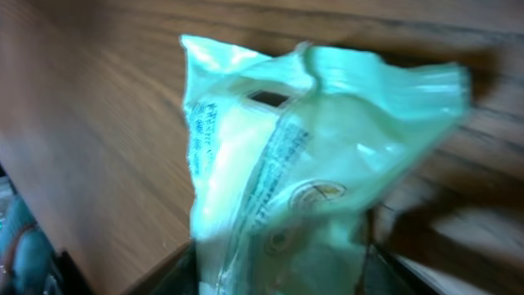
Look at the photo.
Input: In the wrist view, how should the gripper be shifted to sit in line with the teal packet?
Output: Right 0.008 m and up 0.047 m
